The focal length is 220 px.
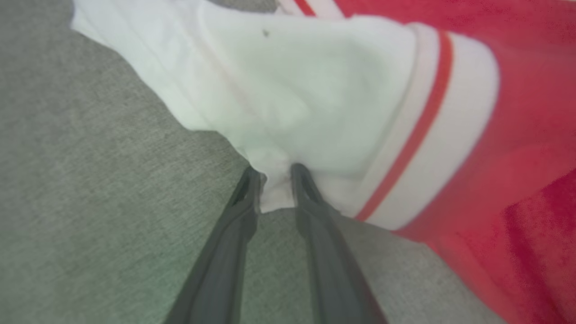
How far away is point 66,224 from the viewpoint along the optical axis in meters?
0.09

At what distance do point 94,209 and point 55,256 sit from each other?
0.03m

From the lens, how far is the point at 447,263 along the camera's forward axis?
9.4 cm

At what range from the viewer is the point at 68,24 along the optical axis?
88mm

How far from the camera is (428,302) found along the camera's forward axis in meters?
0.09

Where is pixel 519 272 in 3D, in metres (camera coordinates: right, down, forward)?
(0.108, 0.054, 0.095)

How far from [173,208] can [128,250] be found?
2.6cm

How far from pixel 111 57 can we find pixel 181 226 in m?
0.07

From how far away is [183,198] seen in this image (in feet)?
0.29

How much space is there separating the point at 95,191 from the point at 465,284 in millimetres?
164

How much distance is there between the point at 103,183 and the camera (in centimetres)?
8.8

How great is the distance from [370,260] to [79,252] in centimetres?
12.1

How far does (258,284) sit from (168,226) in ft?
0.14

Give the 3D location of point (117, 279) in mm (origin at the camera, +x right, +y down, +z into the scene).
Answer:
(-70, 51, 88)

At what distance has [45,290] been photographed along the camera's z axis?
0.09m

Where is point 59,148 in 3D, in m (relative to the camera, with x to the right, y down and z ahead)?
(-0.094, -0.002, 0.087)

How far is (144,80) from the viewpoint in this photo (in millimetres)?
88

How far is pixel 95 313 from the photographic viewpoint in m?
0.09
